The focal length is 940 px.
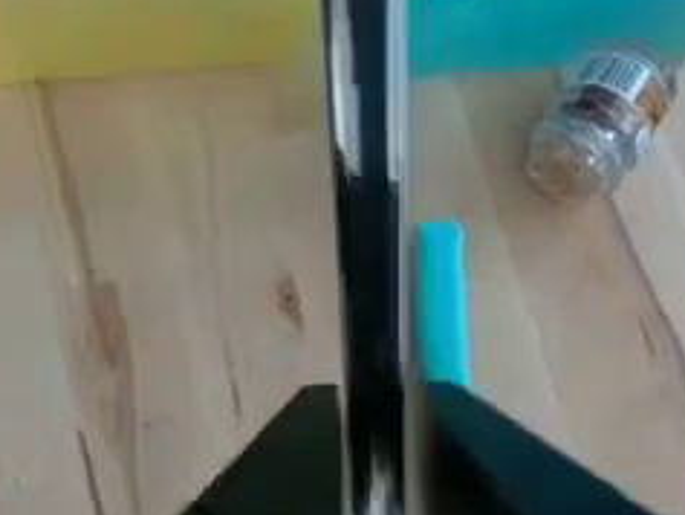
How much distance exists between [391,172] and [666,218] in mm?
335

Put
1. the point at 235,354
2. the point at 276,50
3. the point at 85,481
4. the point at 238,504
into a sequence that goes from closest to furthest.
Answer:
the point at 238,504, the point at 85,481, the point at 235,354, the point at 276,50

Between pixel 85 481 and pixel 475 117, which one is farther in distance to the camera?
pixel 475 117

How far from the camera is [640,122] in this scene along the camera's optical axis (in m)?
0.366

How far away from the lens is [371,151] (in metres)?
0.088

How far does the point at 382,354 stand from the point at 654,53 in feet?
1.166

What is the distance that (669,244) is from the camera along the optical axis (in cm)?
39.3

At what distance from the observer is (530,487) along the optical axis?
3.15 inches

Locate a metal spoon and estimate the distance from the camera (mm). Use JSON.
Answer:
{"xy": [365, 195], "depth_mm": 89}

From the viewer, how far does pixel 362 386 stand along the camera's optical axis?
0.094 m

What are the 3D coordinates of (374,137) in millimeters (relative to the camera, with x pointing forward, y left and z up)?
(88, -3, 11)

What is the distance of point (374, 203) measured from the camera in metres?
0.089

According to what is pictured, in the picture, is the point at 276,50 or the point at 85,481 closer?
the point at 85,481

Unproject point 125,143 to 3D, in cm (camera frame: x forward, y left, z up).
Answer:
(36.0, 8.4, 4.4)

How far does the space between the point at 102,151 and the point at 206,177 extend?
1.60 inches

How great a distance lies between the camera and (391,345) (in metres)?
0.093

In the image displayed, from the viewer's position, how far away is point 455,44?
372 millimetres

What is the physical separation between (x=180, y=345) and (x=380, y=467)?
0.249m
